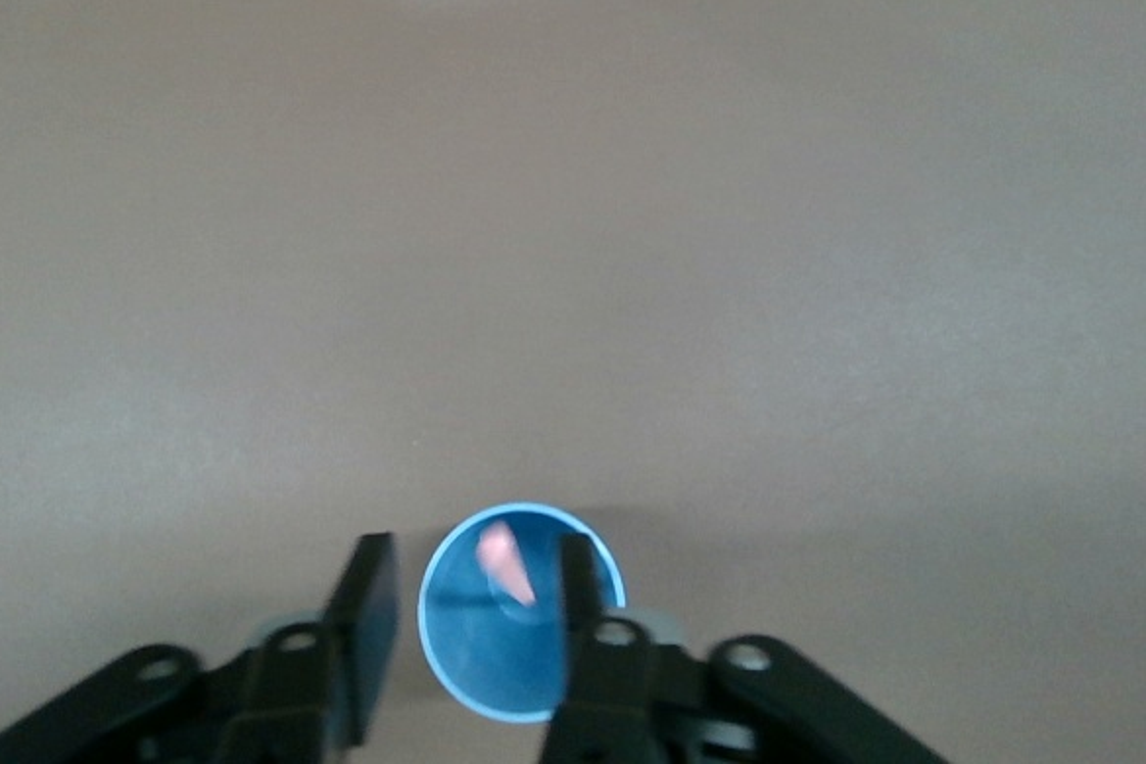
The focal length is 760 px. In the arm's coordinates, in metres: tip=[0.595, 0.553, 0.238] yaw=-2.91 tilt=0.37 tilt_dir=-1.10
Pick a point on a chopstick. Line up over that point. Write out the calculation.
Chopstick: at (504, 563)
Going straight down, the gripper lands at: (533, 529)
Offset right in the image ~ -0.015 m
Offset up in the image ~ -0.016 m
Image right, in the arm's axes = (cos(yaw), sin(yaw)) = (cos(-2.91), sin(-2.91)) = (-0.973, -0.230)
Image up, in the arm's axes = (-sin(yaw), cos(yaw)) = (0.230, -0.973)
Move = offset right * image right + offset up * image up = -0.015 * (-0.973, -0.230) + (-0.016) * (0.230, -0.973) = (0.011, 0.019) m
Goal = tip + move = (0.595, 0.553) + (0.011, 0.019) = (0.606, 0.572) m
Length of the move = sqrt(0.011**2 + 0.019**2) = 0.022 m
Lined up to begin with (within 0.02 m)? 0.022 >= 0.02, so no
